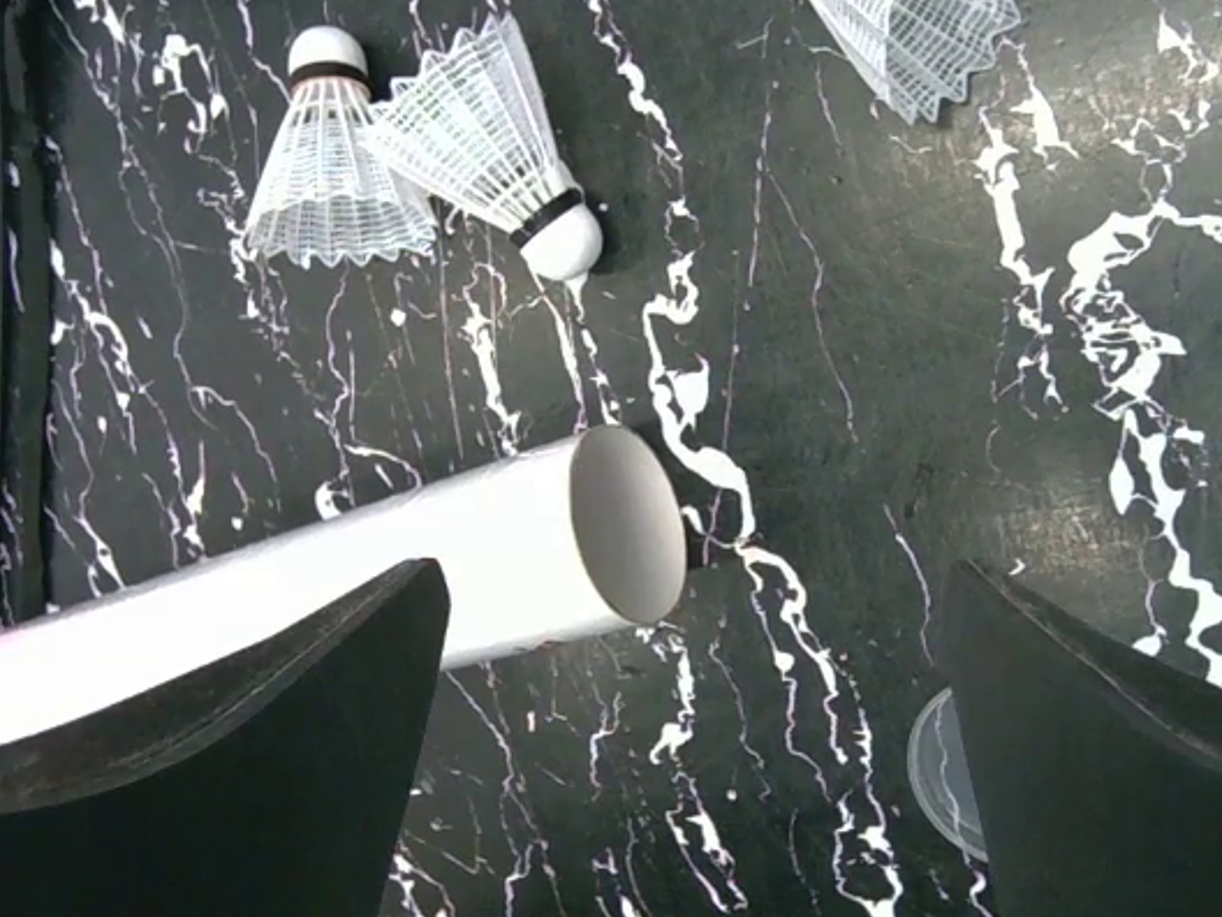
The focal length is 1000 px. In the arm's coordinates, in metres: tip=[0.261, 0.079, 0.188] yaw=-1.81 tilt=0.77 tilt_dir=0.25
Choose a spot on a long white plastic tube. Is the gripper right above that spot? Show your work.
Long white plastic tube: pixel (547, 531)
Spot straight below the gripper: (939, 410)
Gap right in the picture ~ -0.099 m
Gap up in the picture ~ -0.033 m
Picture right, in the arm's axes = (cos(yaw), sin(yaw)) = (cos(-1.81), sin(-1.81)) = (-0.237, -0.972)
Picture up, in the arm's axes = (-sin(yaw), cos(yaw)) = (0.972, -0.237)
Move = gap right * picture right + gap up * picture up = -0.099 * (-0.237, -0.972) + (-0.033) * (0.972, -0.237) = (-0.009, 0.104) m
Goal = tip + move = (0.261, 0.079) + (-0.009, 0.104) = (0.252, 0.183) m
Distance to move = sqrt((-0.009)**2 + 0.104**2) = 0.104 m
Lined up (within 0.02 m)? 0.104 >= 0.02, so no
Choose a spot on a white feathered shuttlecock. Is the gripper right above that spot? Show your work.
White feathered shuttlecock: pixel (336, 209)
Spot straight below the gripper: (939, 410)
Gap right in the picture ~ -0.197 m
Gap up in the picture ~ 0.062 m
Picture right, in the arm's axes = (cos(yaw), sin(yaw)) = (cos(-1.81), sin(-1.81)) = (-0.237, -0.972)
Picture up, in the arm's axes = (-sin(yaw), cos(yaw)) = (0.972, -0.237)
Move = gap right * picture right + gap up * picture up = -0.197 * (-0.237, -0.972) + 0.062 * (0.972, -0.237) = (0.107, 0.177) m
Goal = tip + move = (0.261, 0.079) + (0.107, 0.177) = (0.368, 0.256) m
Distance to move = sqrt(0.107**2 + 0.177**2) = 0.207 m
Lined up (within 0.02 m)? 0.207 >= 0.02, so no
